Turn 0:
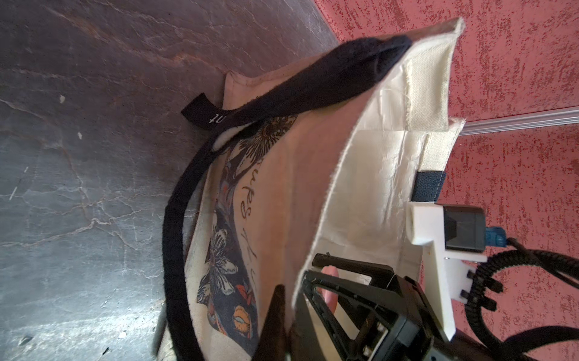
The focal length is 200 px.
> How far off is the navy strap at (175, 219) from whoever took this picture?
22.6 centimetres
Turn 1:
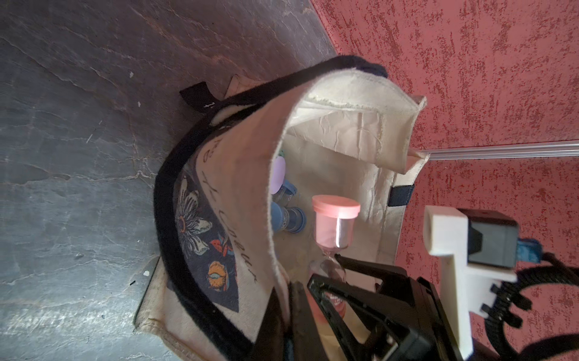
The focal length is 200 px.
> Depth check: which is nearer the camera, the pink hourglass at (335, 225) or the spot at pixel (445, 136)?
the pink hourglass at (335, 225)
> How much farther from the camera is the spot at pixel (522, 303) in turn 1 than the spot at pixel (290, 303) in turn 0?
5.7 centimetres
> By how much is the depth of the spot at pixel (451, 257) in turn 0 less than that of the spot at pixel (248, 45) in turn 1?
17.6 centimetres
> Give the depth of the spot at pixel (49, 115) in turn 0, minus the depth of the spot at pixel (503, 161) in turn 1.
-55.3 centimetres
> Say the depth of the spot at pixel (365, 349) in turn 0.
15.7 centimetres
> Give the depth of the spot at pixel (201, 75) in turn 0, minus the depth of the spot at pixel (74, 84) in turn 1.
6.7 centimetres
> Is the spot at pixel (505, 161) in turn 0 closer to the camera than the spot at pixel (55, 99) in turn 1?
no
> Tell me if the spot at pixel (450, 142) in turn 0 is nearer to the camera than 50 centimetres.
yes
